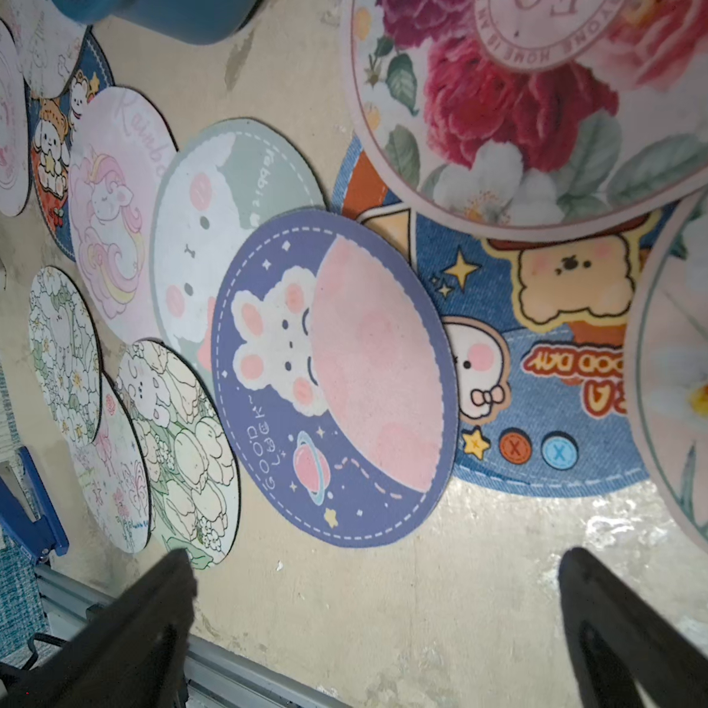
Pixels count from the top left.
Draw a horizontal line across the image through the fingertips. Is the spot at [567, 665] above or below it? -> The spot at [567, 665] appears below the fingertips in the image.
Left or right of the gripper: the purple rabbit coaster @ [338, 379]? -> Easy: left.
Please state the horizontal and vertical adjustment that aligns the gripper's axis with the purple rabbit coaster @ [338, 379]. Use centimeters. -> It's 2.3 cm left and 2.2 cm down.
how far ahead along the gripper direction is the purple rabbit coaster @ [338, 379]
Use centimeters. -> I'd say 12.7 cm.
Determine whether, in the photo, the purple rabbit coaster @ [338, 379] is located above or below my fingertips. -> The purple rabbit coaster @ [338, 379] appears above the fingertips in the photo.
